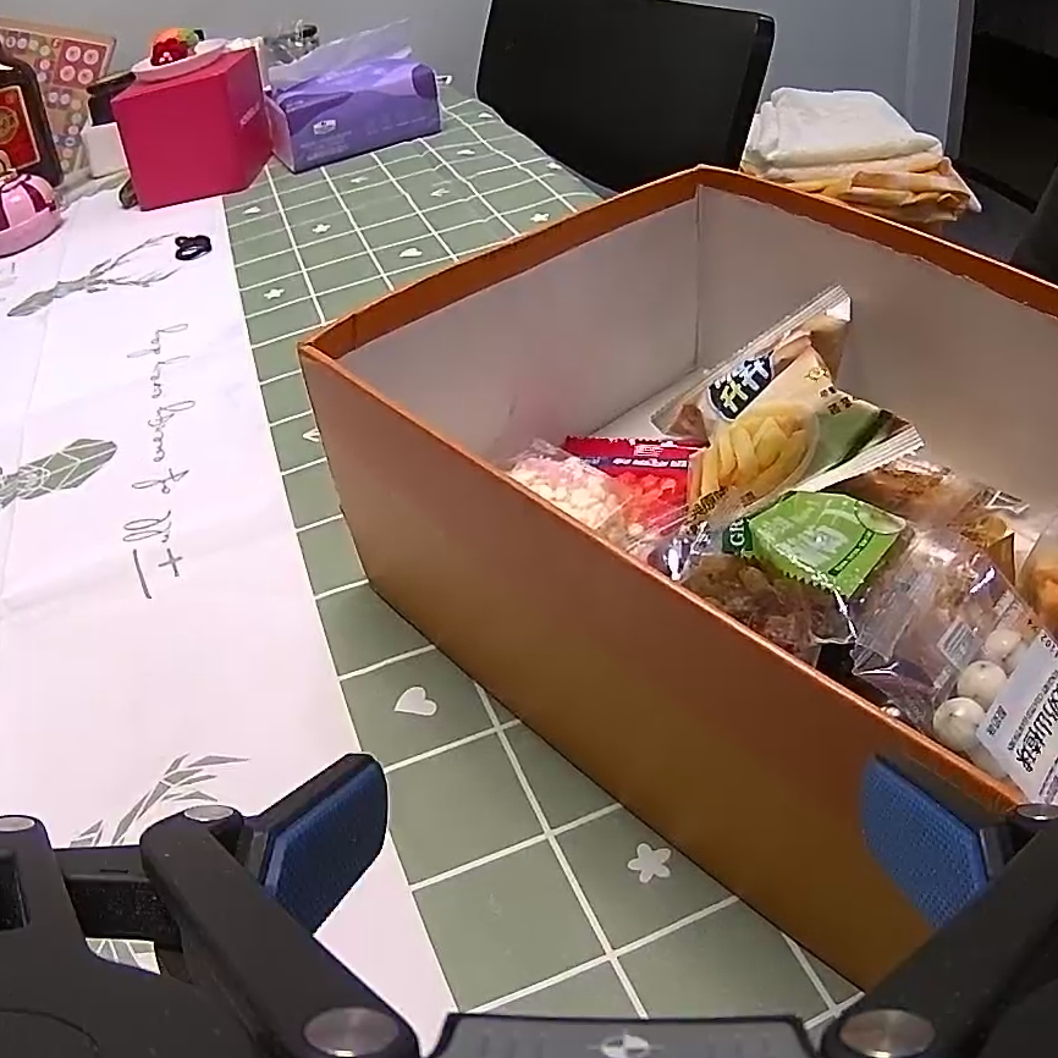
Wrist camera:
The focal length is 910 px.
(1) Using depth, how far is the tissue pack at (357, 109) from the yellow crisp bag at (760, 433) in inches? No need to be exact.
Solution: 24 inches.
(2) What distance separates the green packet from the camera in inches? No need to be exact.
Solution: 11 inches.
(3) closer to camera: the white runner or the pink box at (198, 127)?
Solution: The white runner.
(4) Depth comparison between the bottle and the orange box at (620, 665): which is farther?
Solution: The bottle.
